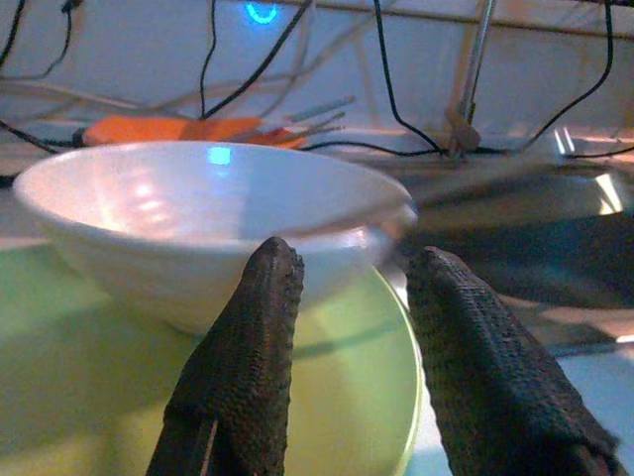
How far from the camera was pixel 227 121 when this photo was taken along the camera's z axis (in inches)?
18.03

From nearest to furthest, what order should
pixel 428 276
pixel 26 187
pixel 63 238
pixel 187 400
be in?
pixel 187 400, pixel 428 276, pixel 63 238, pixel 26 187

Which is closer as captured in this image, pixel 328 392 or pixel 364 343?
pixel 328 392

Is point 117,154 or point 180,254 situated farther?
point 117,154

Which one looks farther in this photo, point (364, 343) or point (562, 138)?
point (562, 138)

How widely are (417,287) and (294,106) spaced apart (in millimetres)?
511

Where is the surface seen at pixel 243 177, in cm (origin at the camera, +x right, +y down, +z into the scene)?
(-4.5, -3.9, 23.4)

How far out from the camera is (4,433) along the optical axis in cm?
12.9

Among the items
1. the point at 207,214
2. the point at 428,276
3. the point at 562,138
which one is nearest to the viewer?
the point at 428,276

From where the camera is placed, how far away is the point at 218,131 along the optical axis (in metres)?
0.454

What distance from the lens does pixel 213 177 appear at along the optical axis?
0.231 metres

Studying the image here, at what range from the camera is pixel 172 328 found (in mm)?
175

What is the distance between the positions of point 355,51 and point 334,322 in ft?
1.539

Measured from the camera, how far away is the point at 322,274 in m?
0.125

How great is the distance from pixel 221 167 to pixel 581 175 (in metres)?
0.581

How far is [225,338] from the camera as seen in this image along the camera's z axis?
6.7 cm

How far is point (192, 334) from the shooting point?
16.8cm

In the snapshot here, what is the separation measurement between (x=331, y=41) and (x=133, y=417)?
0.522m

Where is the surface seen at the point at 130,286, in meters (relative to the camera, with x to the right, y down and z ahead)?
(-0.057, 0.013, 0.119)

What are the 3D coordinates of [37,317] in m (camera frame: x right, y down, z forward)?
(-0.128, 0.033, 0.178)

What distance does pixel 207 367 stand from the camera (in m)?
0.063

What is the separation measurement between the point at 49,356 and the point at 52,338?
1.1 cm

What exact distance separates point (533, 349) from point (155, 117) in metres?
0.543
